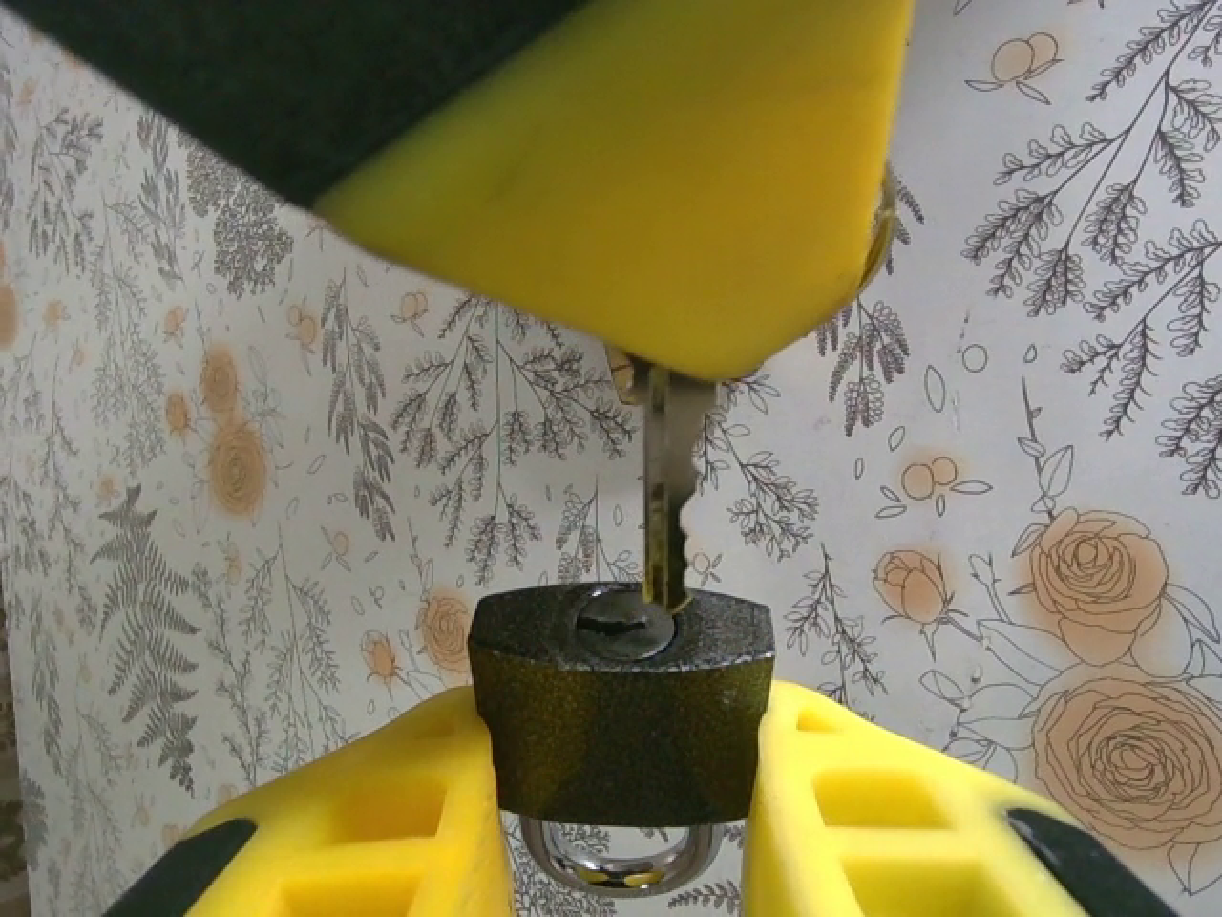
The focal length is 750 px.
Is the dark padlock seen at [621, 707] small enough across to fit a 0.02m opening? Answer yes or no.
no
What's the depth of the key seen at [676, 400] in this frame, in m?
0.067m
The dark padlock seen at [621, 707] is how far from the camera, in m?
0.075m
